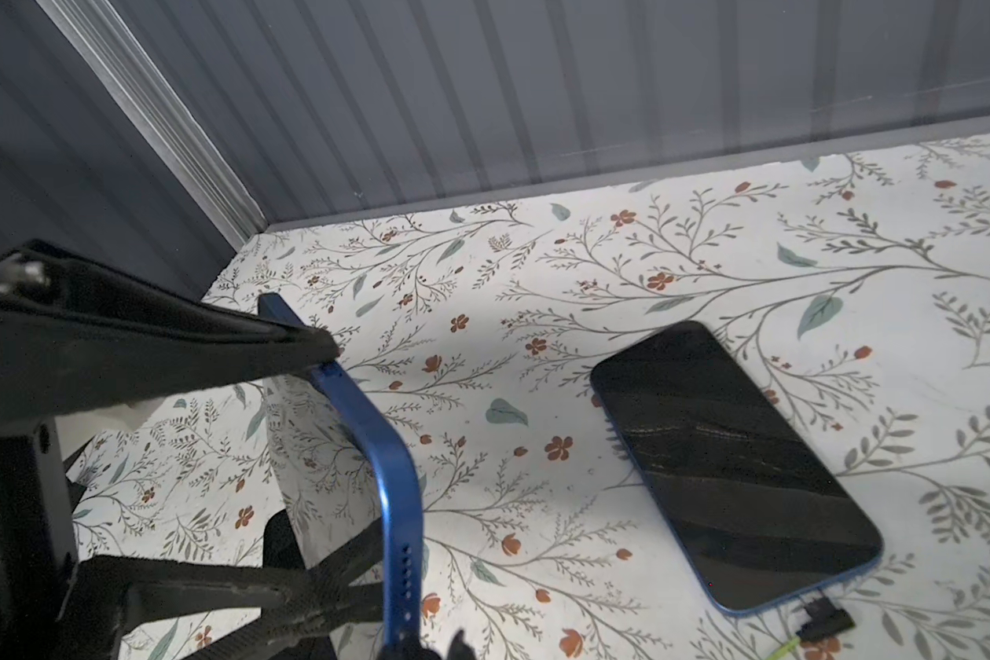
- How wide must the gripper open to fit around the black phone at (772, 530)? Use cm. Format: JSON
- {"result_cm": 7.1}
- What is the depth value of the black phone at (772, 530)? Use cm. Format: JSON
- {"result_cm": 23.2}
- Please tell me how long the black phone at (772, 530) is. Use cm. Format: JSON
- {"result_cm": 14.7}
